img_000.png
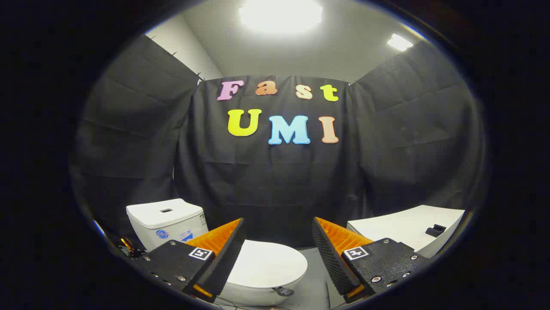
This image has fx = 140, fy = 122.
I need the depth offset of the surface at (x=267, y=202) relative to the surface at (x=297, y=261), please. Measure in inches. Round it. 28 inches.
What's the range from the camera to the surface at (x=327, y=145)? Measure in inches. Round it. 47 inches.
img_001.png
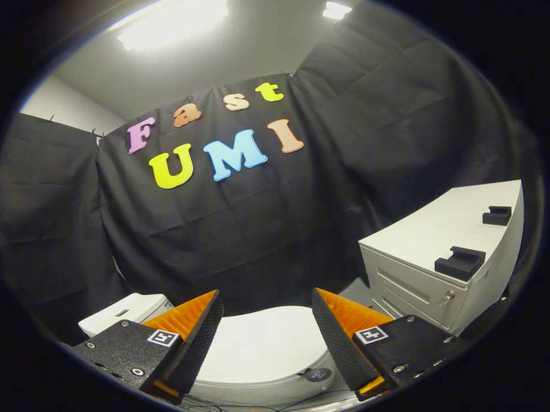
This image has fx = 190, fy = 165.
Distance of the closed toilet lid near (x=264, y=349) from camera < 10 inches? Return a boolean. False
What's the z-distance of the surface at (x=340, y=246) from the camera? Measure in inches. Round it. 48 inches.
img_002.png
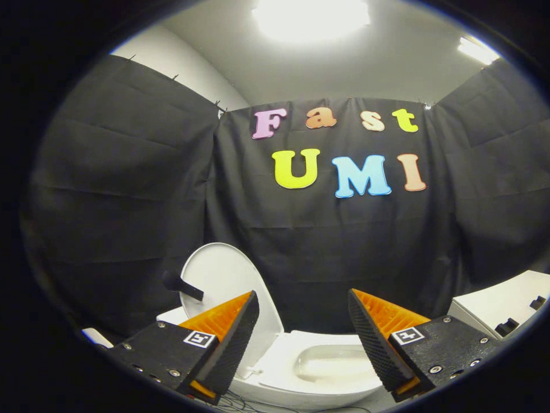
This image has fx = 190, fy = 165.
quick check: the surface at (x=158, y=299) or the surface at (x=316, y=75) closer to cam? The surface at (x=158, y=299).
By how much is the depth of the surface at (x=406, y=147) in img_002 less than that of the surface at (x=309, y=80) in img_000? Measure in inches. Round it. 10 inches.
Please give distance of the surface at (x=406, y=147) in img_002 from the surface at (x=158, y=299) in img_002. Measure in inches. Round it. 77 inches.
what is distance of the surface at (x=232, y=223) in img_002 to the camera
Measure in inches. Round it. 47 inches.
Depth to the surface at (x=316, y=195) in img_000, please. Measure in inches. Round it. 45 inches.
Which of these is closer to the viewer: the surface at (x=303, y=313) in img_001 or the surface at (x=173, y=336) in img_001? The surface at (x=173, y=336) in img_001.
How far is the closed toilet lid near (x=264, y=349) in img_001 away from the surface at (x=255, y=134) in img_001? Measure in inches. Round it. 50 inches.
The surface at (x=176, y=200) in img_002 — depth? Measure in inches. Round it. 42 inches.
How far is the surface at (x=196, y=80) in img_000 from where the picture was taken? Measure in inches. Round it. 45 inches.
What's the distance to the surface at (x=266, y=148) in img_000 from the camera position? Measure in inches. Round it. 45 inches.
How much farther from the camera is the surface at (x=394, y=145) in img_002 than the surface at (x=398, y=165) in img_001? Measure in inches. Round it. 8 inches.
